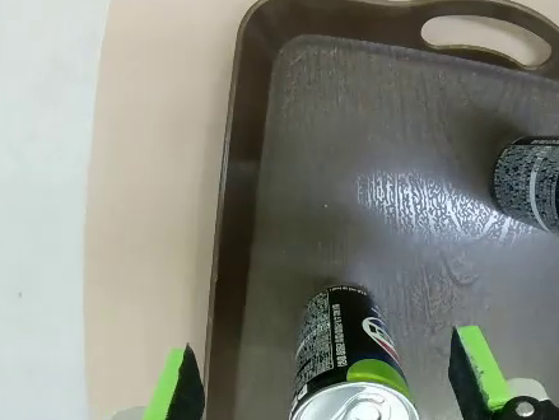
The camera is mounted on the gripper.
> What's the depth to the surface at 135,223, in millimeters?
I'd say 283 mm.
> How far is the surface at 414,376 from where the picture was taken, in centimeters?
About 28.5 cm from the camera.
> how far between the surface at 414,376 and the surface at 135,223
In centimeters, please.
approx 20.9 cm
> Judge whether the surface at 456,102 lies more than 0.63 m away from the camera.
no
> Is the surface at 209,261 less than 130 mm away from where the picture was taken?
no
